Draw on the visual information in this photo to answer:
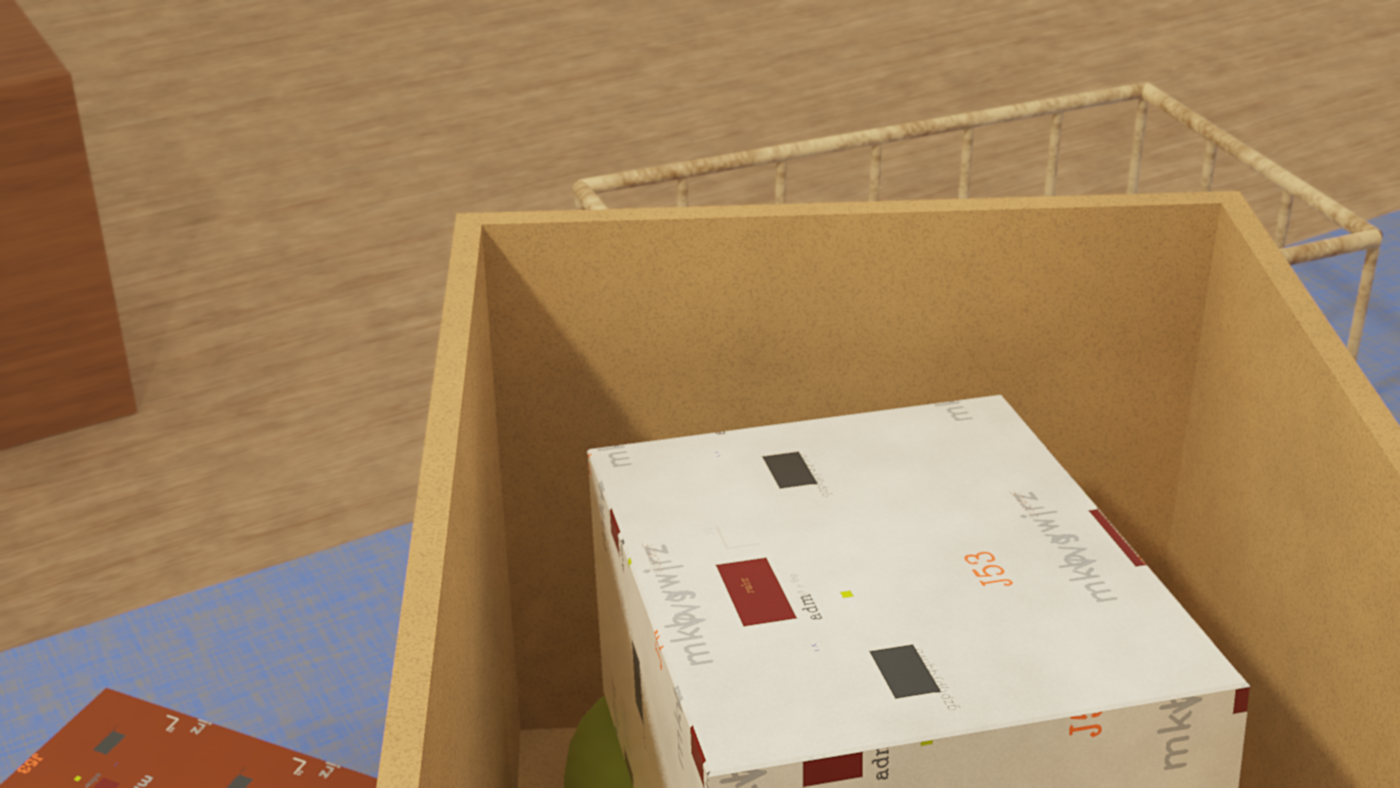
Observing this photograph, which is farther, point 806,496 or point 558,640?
point 558,640

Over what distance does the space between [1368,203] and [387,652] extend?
256.5 cm

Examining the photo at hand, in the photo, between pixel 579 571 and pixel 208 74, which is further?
pixel 208 74

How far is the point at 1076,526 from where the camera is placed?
53.3 cm

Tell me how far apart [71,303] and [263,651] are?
1725mm

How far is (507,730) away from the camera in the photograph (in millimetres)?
648

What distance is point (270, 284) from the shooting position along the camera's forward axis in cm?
278.8

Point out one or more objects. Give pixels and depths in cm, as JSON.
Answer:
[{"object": "box", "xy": [892, 615], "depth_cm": 49.4}]

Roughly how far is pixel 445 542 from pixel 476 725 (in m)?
0.090

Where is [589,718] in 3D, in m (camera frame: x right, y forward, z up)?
(-0.037, 0.630, -0.110)

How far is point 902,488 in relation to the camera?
0.556 metres

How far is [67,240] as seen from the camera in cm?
232.0

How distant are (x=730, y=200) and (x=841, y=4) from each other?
93.8cm

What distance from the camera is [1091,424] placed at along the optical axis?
65.7cm

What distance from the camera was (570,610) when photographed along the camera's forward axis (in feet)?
2.262

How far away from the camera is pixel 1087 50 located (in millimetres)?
3566

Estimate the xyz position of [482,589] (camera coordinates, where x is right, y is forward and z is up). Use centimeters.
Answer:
(-6.6, 56.2, -5.9)

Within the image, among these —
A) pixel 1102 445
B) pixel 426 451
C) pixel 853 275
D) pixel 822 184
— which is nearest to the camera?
pixel 426 451
